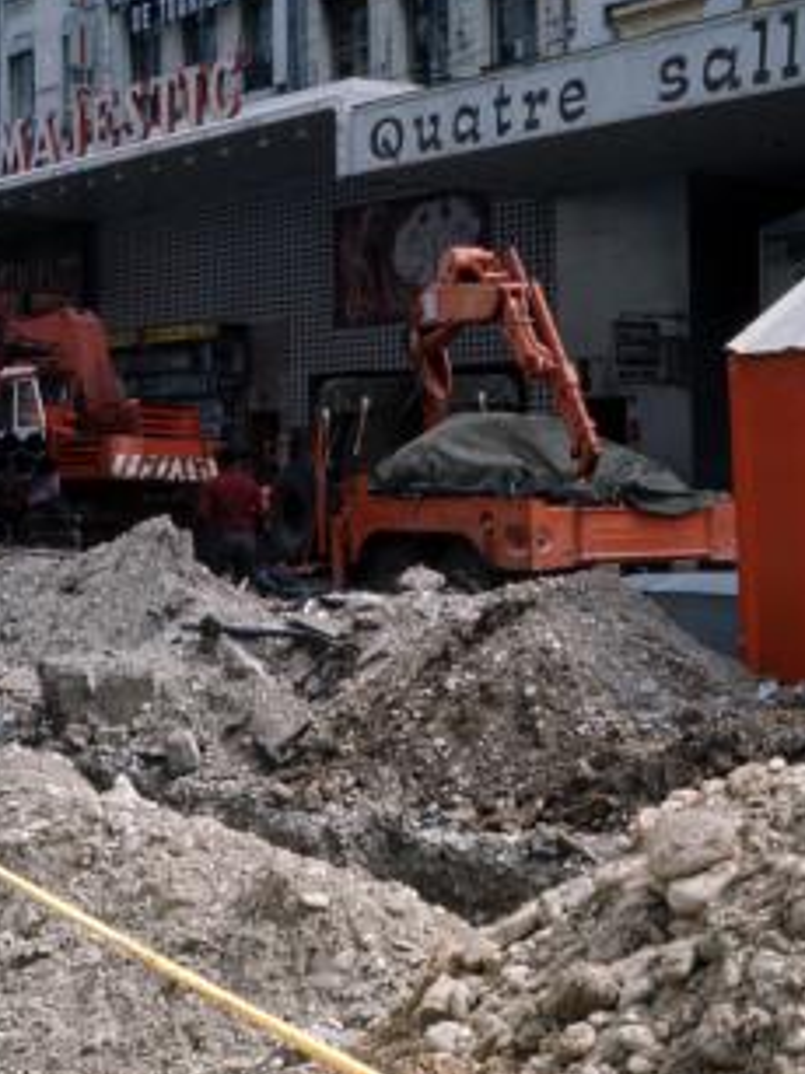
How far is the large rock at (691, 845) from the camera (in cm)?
441.8
